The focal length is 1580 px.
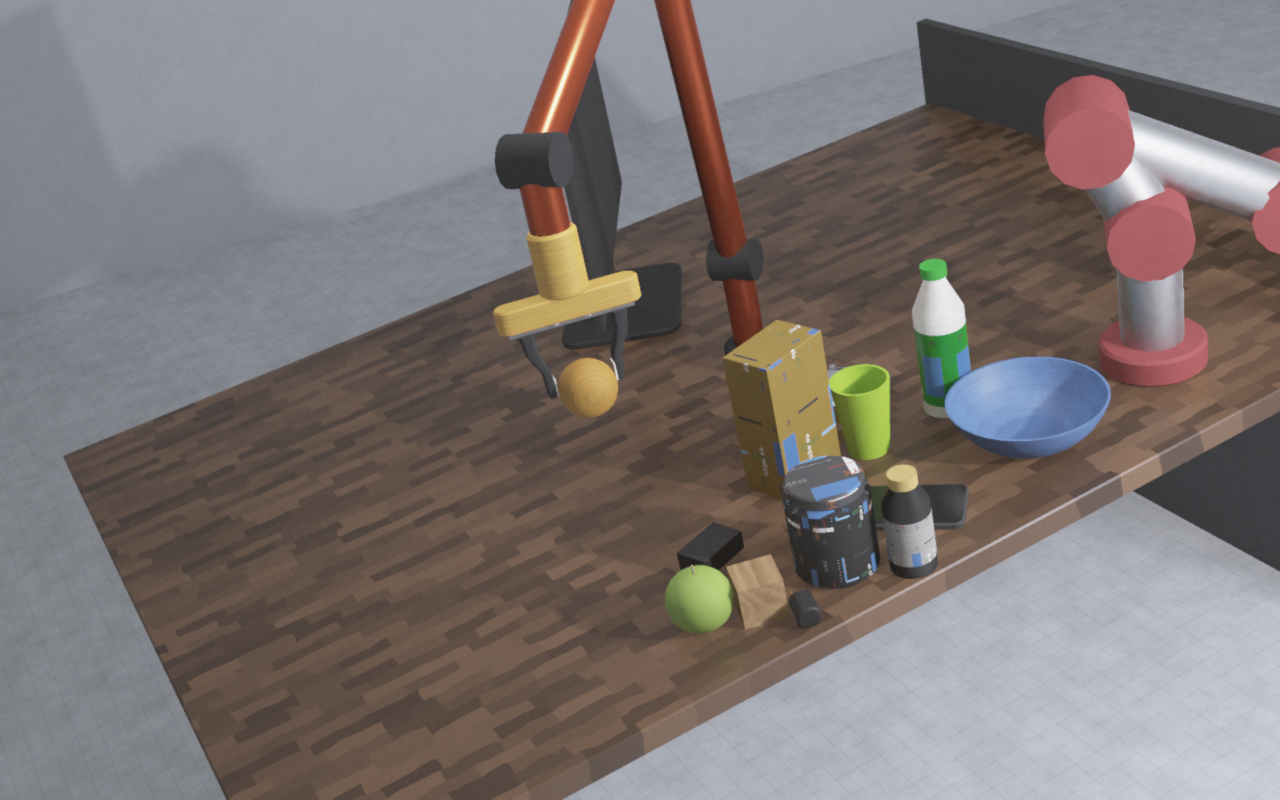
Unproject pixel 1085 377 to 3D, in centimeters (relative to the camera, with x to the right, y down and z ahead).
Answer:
(50.8, -2.6, 180.0)

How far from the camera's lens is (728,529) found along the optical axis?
171.4 centimetres

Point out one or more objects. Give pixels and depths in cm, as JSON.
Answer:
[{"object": "box", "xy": [780, 403], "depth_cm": 172.2}]

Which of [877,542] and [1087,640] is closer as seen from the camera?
[877,542]

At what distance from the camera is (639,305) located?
226.6 cm

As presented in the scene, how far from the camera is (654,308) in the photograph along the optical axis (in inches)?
88.49

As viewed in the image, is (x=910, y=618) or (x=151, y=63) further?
(x=151, y=63)

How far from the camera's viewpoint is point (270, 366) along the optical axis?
12.426ft

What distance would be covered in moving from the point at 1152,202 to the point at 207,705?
3.790 ft

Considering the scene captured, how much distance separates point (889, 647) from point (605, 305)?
3.592 feet

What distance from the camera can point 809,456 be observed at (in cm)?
178.2

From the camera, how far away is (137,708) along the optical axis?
2709mm

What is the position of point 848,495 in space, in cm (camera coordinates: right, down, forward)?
(20.8, 9.5, 157.3)

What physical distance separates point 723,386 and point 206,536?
0.677 meters

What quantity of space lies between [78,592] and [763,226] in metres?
1.567

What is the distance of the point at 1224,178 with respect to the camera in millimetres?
1771

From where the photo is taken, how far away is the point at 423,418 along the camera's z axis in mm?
2121

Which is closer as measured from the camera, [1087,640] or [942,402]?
[942,402]
